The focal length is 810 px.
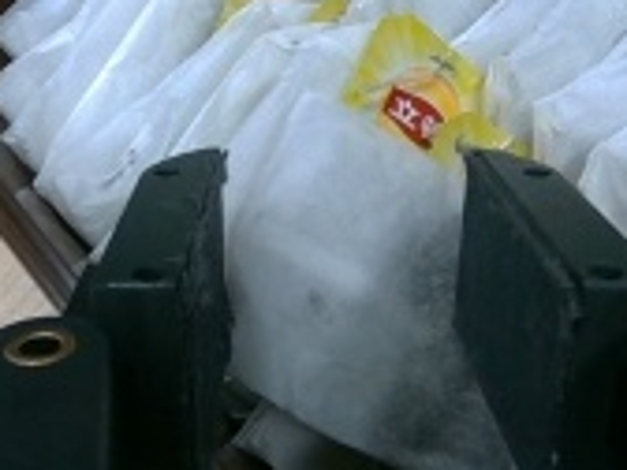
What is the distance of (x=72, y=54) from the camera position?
13.2 cm

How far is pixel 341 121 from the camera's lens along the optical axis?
0.120 meters

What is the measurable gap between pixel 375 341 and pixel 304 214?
2.0 cm

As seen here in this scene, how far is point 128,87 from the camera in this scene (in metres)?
0.132

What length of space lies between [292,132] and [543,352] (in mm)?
54

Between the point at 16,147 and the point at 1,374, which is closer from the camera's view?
the point at 1,374

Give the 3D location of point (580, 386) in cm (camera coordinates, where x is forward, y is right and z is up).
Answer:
(7.8, 2.5, -1.4)

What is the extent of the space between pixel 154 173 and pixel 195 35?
0.046 m

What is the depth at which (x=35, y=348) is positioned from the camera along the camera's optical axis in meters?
0.074

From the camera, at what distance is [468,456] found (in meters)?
0.106

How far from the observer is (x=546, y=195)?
0.300ft

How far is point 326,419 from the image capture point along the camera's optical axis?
112 millimetres

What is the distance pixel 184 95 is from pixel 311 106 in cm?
2.3

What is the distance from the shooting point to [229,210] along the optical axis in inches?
4.36

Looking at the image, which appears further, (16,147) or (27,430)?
(16,147)

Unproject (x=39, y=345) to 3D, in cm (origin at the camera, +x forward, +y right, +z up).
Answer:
(7.4, -2.5, -1.0)

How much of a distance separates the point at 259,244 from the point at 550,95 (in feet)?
0.173

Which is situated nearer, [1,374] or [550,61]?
[1,374]

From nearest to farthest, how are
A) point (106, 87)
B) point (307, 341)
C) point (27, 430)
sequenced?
point (27, 430), point (307, 341), point (106, 87)

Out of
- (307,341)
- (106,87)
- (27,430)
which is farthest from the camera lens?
(106,87)

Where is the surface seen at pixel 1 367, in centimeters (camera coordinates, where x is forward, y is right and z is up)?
(7.0, -2.7, -1.2)

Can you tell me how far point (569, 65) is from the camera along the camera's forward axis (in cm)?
12.6

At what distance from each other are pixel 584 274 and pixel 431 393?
35 mm
